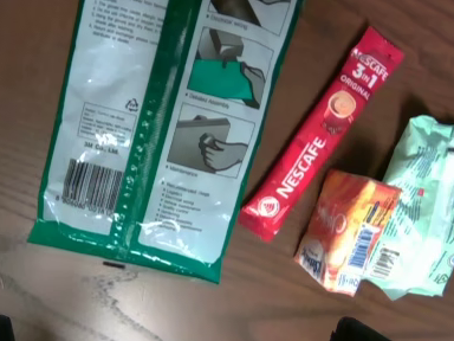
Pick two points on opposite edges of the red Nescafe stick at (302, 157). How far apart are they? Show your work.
Actual size ≈ 15.4 cm
Edges: (251, 229), (387, 41)
Size in the image = √((387 - 251)² + (229 - 41)²) = 232 px
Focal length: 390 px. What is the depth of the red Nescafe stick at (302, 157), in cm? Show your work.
Depth = focal length · actual size / size in the image = 390 · 15.4 / 232 = 25.9 cm
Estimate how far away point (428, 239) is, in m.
0.264
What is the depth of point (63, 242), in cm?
26.5
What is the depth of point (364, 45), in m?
0.251
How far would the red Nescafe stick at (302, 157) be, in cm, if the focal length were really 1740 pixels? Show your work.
Depth = focal length · actual size / size in the image = 1740 · 15.4 / 232 = 115.5 cm
